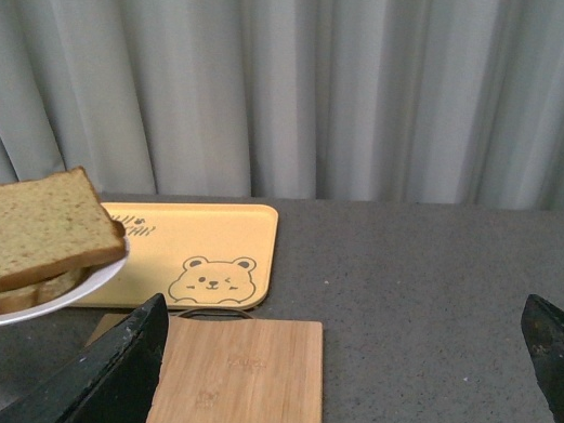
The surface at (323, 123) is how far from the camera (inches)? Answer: I'd estimate 27.7 in.
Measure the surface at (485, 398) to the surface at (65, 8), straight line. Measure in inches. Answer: The distance is about 26.6 in.
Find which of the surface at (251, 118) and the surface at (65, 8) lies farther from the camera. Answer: That's the surface at (251, 118).
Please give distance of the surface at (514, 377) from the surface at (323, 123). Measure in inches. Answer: They're about 17.8 in apart.
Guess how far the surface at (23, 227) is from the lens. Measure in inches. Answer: 14.9 in or so.
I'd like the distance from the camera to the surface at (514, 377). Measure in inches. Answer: It's about 16.1 in away.
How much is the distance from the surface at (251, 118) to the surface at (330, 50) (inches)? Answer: roughly 6.4 in
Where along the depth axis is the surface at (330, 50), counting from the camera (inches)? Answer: Depth: 25.4 in.
